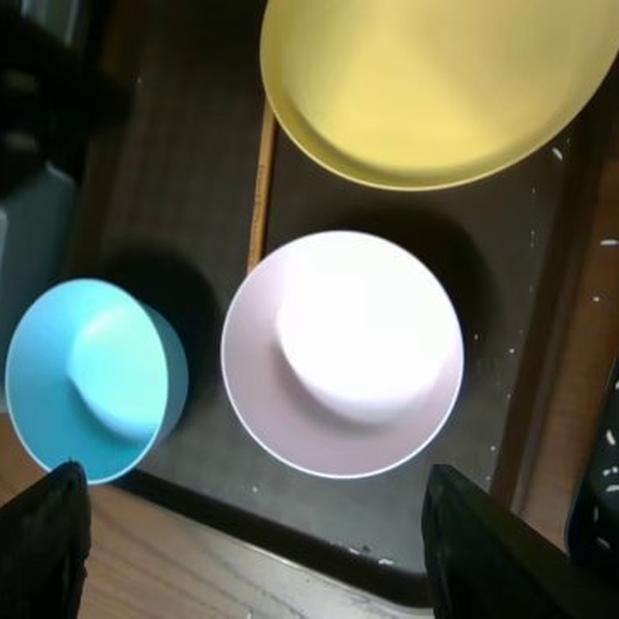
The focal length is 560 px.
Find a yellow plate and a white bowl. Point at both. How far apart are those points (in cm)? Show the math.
Yellow plate: pixel (423, 88), depth ≈ 30.6 cm
White bowl: pixel (341, 349), depth ≈ 30.9 cm
Offset across the image ≈ 15.1 cm
Depth offset = 30.9 - 30.6 = 0.3 cm
Total distance = √(offset across the image² + depth offset²) = √(15.1² + 0.3²) = 15.1 cm
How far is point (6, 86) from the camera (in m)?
0.185
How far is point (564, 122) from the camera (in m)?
0.262
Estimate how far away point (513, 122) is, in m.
0.286
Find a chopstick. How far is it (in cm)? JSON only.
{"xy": [260, 215], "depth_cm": 34.1}
